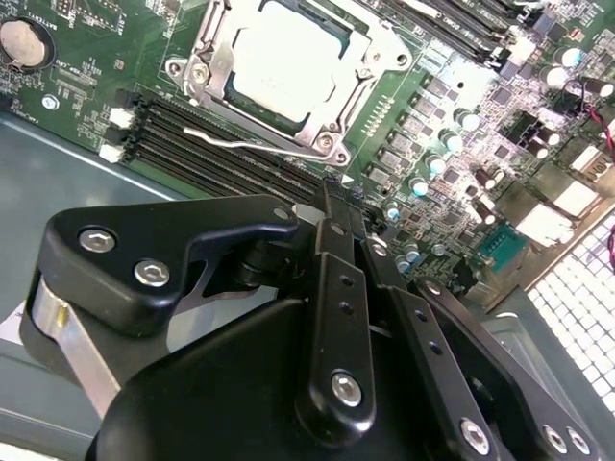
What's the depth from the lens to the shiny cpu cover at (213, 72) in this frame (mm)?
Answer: Approx. 179 mm
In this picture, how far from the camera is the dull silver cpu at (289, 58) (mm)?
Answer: Approx. 173 mm
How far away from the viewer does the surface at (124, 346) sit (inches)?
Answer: Approx. 2.7 in
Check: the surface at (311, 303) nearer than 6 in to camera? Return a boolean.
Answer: True
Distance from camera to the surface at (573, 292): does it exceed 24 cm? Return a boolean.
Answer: False
